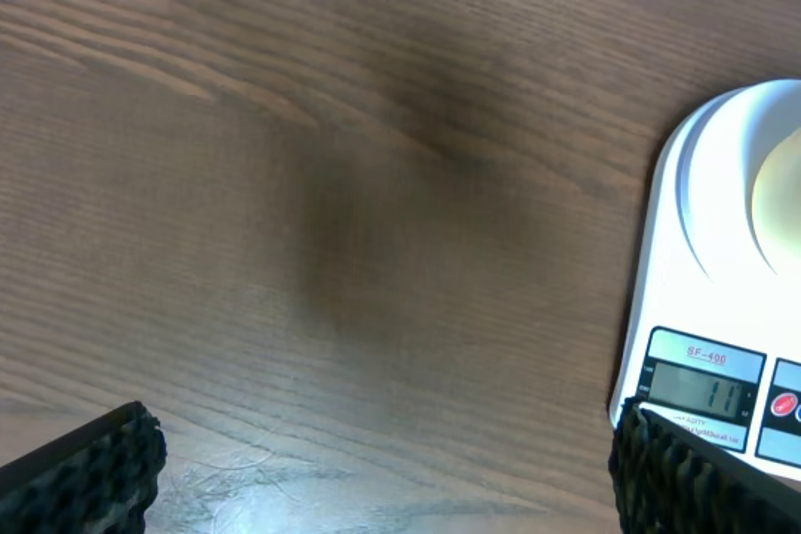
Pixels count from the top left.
1. After a 3 inches push forward along its pointing axis, is the end effector still shy of the scale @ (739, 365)? (Y/N)
Y
2. Work out how far left or right the scale is from the claw. Measure in inches.
right: 7.5
